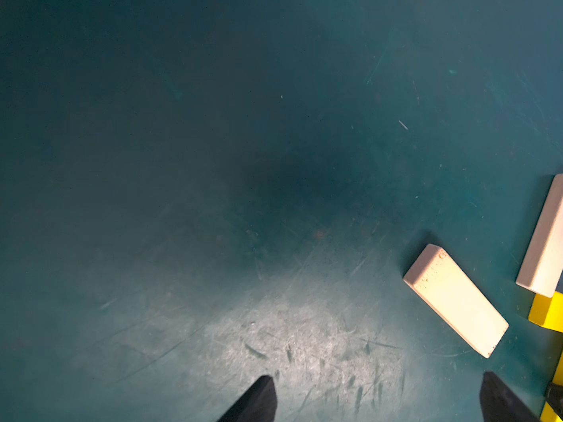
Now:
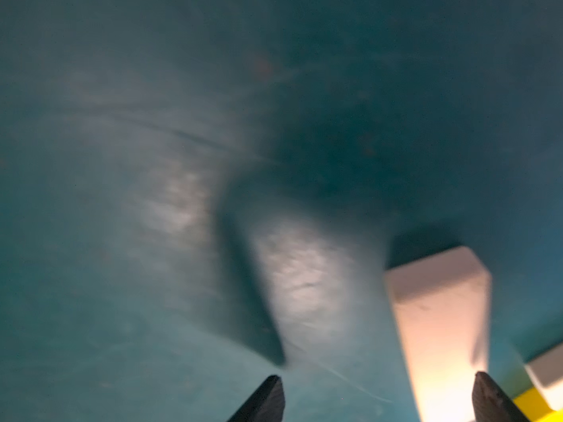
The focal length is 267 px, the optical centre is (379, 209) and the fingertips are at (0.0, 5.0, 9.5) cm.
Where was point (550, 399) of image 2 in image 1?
[542, 291]
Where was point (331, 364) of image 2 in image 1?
[409, 345]
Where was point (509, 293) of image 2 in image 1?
[470, 249]
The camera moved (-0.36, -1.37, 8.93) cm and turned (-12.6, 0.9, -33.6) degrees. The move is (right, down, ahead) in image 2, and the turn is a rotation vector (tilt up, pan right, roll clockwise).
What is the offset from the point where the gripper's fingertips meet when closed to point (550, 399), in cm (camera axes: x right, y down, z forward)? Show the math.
Same point in image 1: (542, 291)
Lens distortion: small
Corrected for the turn = (542, 291) rotated by (12.6, -0.9, 33.6) degrees = (474, 301)
Parallax in y = 301 − 399 = -98 px
Pixels from centre = 301 − 209 = 92 px
Depth = (focal length × move down − pixels from centre × move ahead) ÷ parallax = (267 × (-1.37) − 92 × 8.93) ÷ (-98) = (-365.79 − 821.56) ÷ (-98) = -1187.35 ÷ (-98) = 12.1 cm
Right of the camera ≈ 7.8 cm
Down from the camera ≈ 8.1 cm
From the fingertips = (right, down, depth) − fingertips = (7.8, 8.1, 12.1) − (0.0, 5.0, 9.5) = (7.8, 3.1, 2.6) cm
Between the fingers? no
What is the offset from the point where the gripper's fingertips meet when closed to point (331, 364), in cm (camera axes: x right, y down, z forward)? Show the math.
Same point in image 1: (409, 345)
Lens distortion: small
Corrected for the turn = (409, 345) rotated by (12.6, -0.9, 33.6) degrees = (345, 274)
Parallax in y = 274 − 364 = -90 px
Pixels from centre = 274 − 209 = 65 px
Depth = (focal length × move down − pixels from centre × move ahead) ÷ parallax = (267 × (-1.37) − 65 × 8.93) ÷ (-90) = (-365.79 − 580.45) ÷ (-90) = -946.24 ÷ (-90) = 10.5 cm
Right of the camera ≈ -1.9 cm
Down from the camera ≈ 5.7 cm
From the fingertips = (right, down, depth) − fingertips = (-1.9, 5.7, 10.5) − (0.0, 5.0, 9.5) = (-1.9, 0.7, 1.0) cm
Between the fingers? maybe
